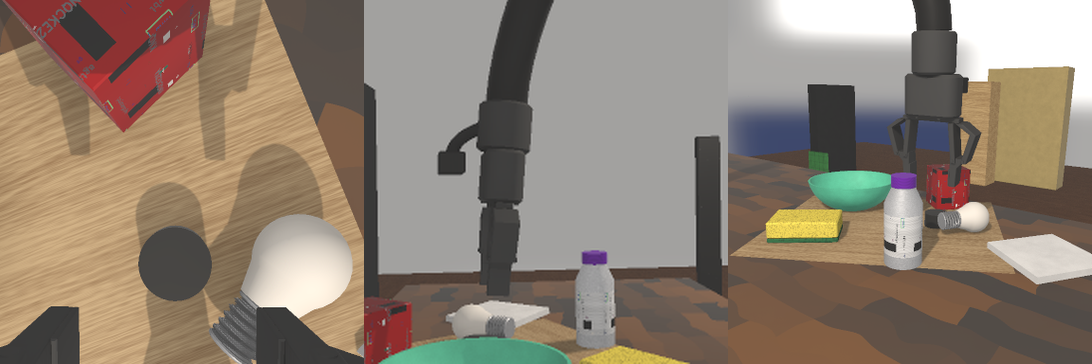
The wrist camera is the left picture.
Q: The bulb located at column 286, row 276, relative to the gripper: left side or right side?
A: right
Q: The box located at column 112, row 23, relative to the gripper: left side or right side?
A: left
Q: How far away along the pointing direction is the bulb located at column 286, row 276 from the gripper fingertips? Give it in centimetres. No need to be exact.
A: 3
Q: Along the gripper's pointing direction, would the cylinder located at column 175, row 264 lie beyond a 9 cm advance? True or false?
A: False
